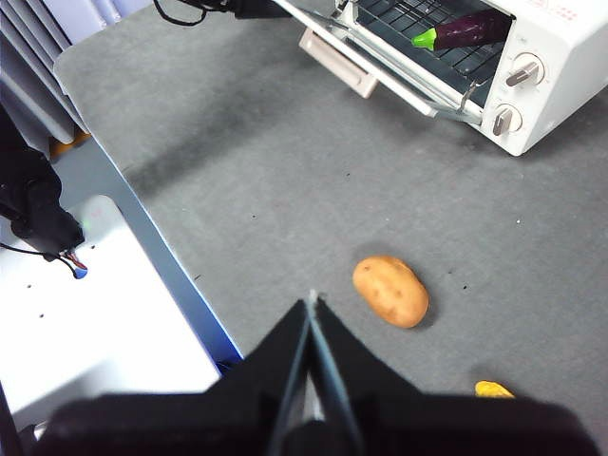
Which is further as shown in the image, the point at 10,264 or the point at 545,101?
the point at 10,264

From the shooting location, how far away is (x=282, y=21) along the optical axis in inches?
29.93

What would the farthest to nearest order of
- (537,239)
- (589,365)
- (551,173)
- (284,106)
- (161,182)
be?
(284,106) → (161,182) → (551,173) → (537,239) → (589,365)

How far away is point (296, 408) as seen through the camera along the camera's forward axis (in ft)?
0.326

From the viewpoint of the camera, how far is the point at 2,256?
0.578 metres

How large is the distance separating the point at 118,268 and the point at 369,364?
21.14 inches

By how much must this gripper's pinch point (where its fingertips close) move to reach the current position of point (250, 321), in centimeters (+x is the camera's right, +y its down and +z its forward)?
(-7.3, 8.7, 37.6)

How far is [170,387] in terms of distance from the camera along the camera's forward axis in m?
0.478

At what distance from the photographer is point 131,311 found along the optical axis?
52.7 cm

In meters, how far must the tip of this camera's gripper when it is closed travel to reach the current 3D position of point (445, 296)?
0.404

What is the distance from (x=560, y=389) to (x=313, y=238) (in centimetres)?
31.6

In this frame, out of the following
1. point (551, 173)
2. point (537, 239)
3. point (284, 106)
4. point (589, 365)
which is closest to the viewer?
point (589, 365)

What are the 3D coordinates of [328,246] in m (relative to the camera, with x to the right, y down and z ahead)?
(0.021, 0.025, 0.546)

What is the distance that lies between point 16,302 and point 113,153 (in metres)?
0.246

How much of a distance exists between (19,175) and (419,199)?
1.547 feet

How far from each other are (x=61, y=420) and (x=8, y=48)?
1.604 m

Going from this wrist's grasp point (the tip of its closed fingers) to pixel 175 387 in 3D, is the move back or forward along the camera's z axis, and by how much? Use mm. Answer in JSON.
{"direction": "forward", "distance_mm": 344}

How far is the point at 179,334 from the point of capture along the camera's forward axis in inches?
19.99

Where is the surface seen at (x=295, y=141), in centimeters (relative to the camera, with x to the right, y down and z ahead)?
(-2.3, -12.7, 63.3)

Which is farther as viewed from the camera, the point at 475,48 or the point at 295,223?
the point at 475,48

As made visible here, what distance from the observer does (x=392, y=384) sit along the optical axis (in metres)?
0.083

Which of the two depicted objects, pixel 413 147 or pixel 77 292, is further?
pixel 413 147

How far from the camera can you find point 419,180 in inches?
22.87

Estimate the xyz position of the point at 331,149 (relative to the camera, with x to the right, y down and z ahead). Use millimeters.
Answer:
(28, -112, 619)

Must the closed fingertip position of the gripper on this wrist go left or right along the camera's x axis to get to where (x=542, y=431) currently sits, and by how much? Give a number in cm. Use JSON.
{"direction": "right", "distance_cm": 2.9}

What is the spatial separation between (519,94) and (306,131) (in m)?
0.287

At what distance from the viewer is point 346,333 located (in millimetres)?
105
